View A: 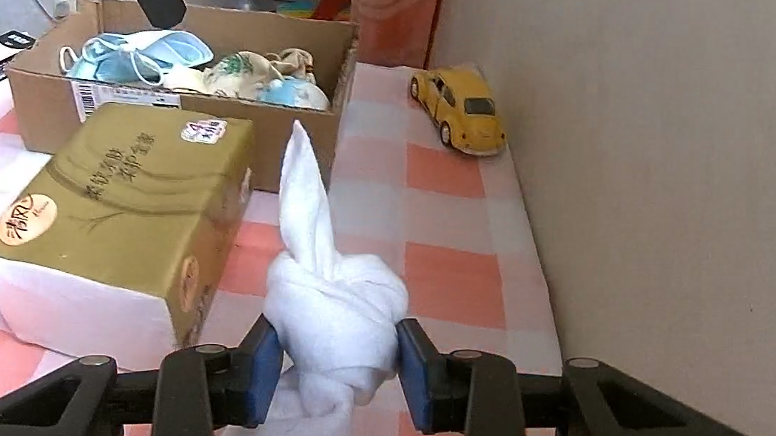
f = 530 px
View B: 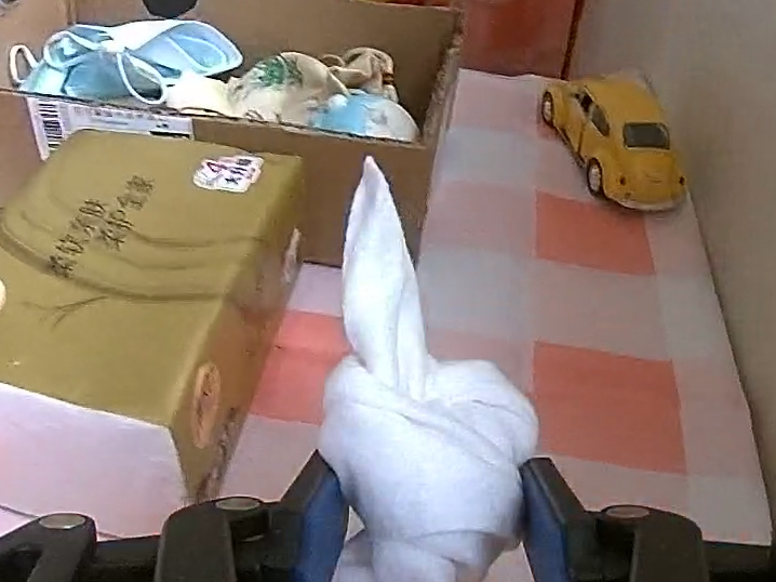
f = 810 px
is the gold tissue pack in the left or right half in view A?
left

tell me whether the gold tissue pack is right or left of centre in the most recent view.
left

